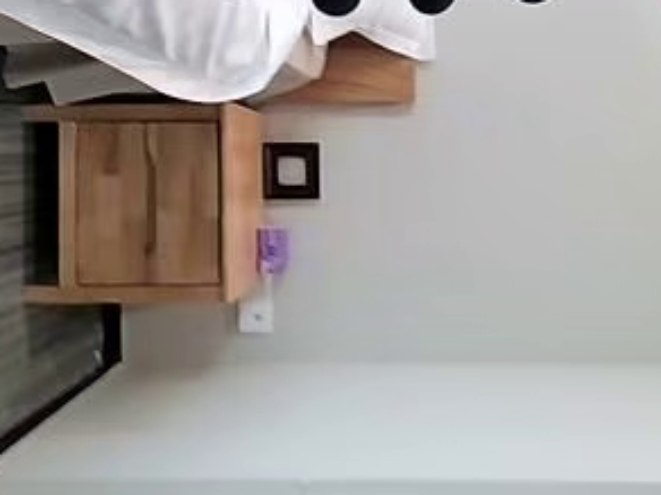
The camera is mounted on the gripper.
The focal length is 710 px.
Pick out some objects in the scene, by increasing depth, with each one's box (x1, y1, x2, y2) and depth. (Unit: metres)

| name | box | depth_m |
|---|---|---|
| wooden nightstand | [25, 104, 263, 303] | 1.355 |
| purple object | [258, 226, 290, 276] | 1.592 |
| dark square picture frame | [263, 142, 321, 201] | 1.664 |

